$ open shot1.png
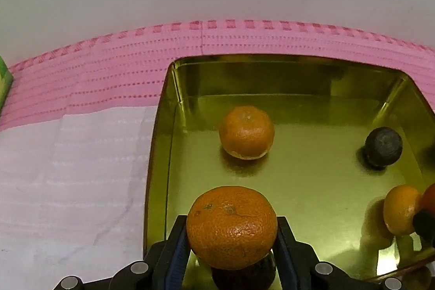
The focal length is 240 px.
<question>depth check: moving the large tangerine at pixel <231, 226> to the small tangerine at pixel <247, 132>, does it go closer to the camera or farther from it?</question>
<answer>Farther.</answer>
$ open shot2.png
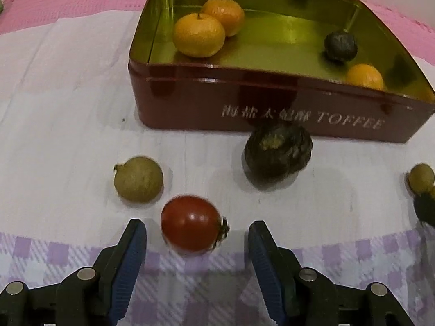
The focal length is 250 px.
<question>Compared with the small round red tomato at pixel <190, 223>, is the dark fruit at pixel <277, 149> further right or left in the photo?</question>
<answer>Right.</answer>
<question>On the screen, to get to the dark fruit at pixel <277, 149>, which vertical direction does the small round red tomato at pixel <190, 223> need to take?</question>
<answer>Up.</answer>
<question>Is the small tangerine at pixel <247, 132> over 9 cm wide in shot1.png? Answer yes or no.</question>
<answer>No.</answer>
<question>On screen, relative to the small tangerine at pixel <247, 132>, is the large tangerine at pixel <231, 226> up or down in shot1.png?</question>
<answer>Down.</answer>
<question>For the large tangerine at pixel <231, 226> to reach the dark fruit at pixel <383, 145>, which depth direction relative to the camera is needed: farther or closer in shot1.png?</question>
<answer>Farther.</answer>
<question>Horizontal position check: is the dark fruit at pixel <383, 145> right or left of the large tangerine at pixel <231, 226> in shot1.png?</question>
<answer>Right.</answer>
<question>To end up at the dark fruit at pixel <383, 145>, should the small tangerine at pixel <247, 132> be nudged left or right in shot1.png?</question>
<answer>Right.</answer>
